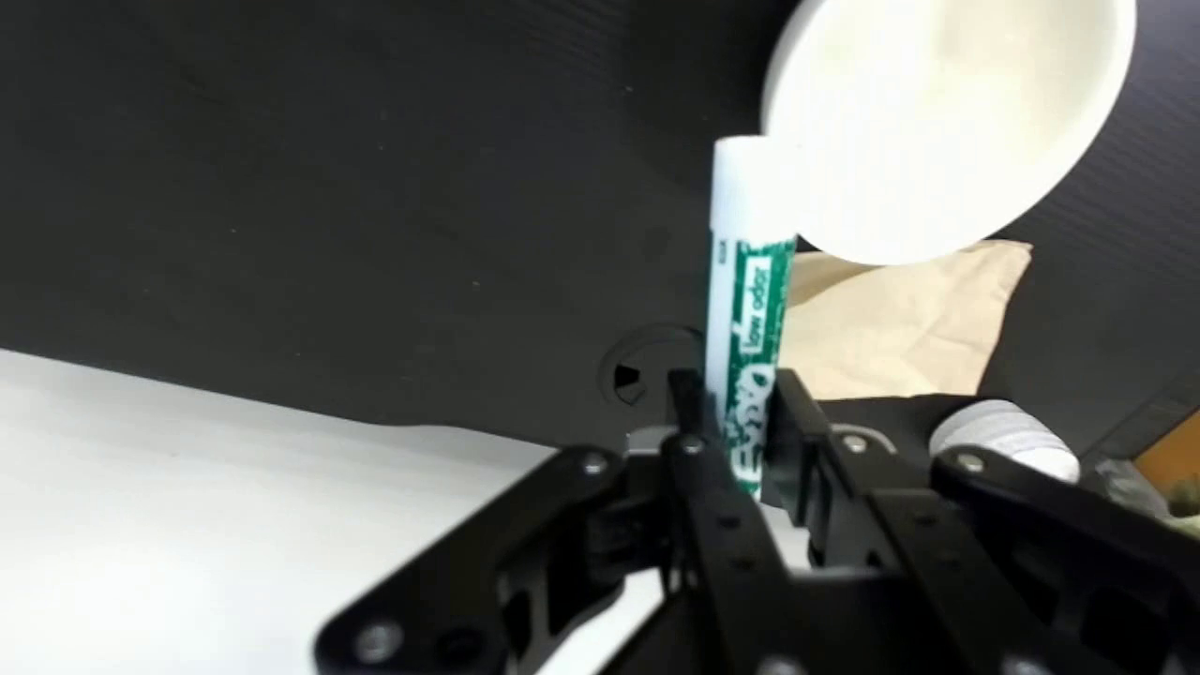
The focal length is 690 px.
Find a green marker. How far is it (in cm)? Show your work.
Location: (750, 309)
Opposite edges: (707, 314), (784, 317)
Size in pixels = √((784 − 707)² + (317 − 314)²) = 77 px
Actual size ≈ 1.6 cm
Depth = focal length × actual size ÷ size in pixels = 690 × 1.6 ÷ 77 = 14.3 cm
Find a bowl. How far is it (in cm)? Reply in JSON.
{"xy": [938, 141], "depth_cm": 30.6}
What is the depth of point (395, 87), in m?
0.28
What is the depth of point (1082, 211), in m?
0.37
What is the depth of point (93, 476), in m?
0.42
